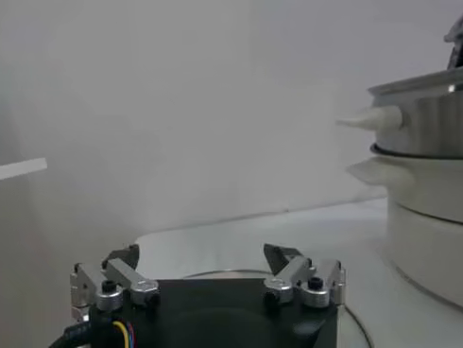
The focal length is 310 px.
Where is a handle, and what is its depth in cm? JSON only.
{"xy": [382, 118], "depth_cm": 30.8}
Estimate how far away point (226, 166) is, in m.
0.664
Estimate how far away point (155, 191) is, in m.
0.691
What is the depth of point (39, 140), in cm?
70.0
